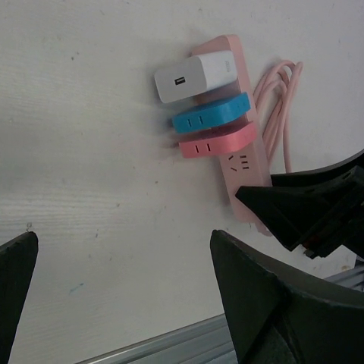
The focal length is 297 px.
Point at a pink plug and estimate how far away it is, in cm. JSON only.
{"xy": [215, 140], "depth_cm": 27.2}
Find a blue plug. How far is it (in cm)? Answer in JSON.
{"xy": [209, 114], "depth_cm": 26.3}
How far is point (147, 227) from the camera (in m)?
0.318
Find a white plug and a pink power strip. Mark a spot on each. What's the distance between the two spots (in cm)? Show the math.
White plug: pixel (194, 77), depth ≈ 25.6 cm
Pink power strip: pixel (244, 165), depth ≈ 31.5 cm
Difference across the image ≈ 9.7 cm
Depth difference = 31.5 - 25.6 = 5.9 cm
Total distance = sqrt(difference across the image^2 + depth difference^2) = sqrt(9.7^2 + 5.9^2) = 11.4 cm
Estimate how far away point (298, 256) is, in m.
0.520
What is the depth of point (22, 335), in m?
0.259
